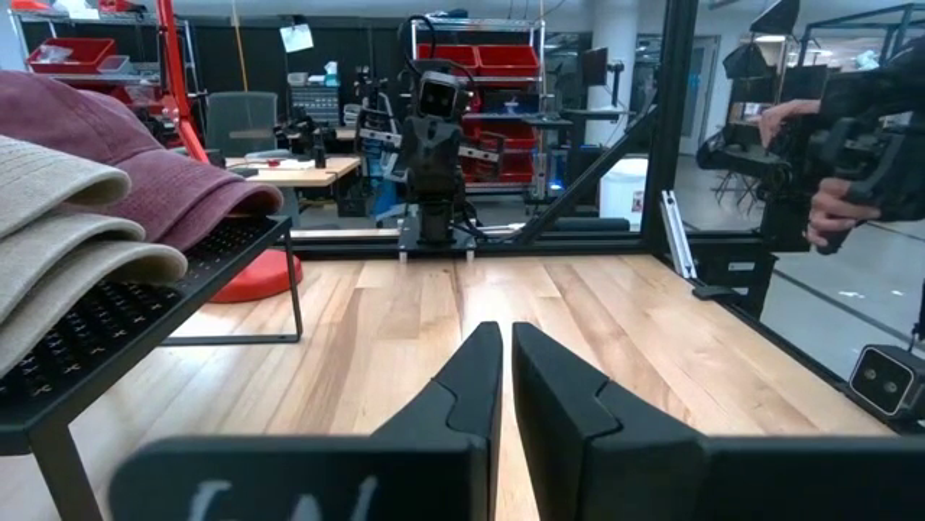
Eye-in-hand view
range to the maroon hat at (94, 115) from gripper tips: 16 inches.
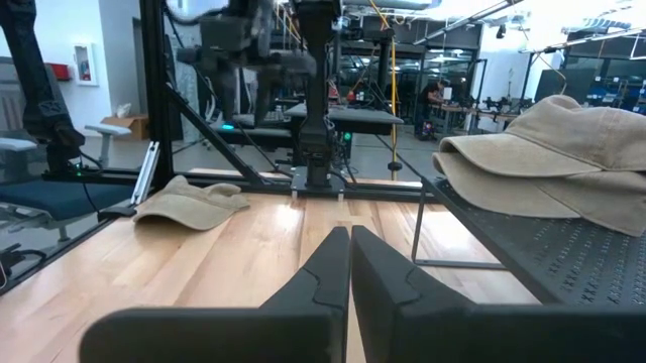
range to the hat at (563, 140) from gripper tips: 13 inches.
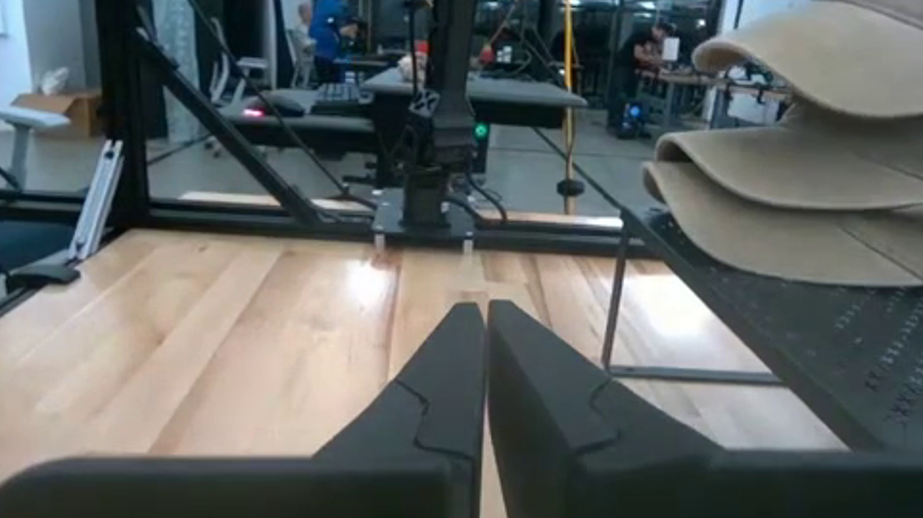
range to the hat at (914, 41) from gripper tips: 14 inches.
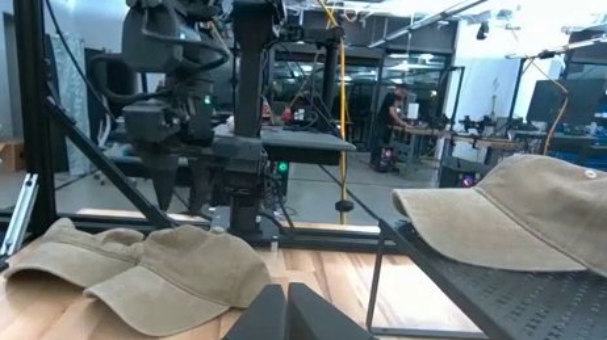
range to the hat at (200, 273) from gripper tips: 17 inches.
